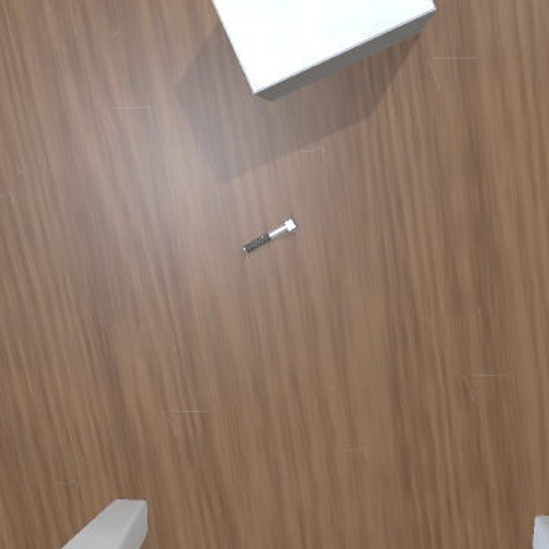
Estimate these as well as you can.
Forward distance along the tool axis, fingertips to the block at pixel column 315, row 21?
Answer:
153 mm
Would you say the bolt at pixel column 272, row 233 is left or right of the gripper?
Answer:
left
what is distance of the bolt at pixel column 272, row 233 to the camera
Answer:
338 mm
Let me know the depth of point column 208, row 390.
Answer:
361 mm
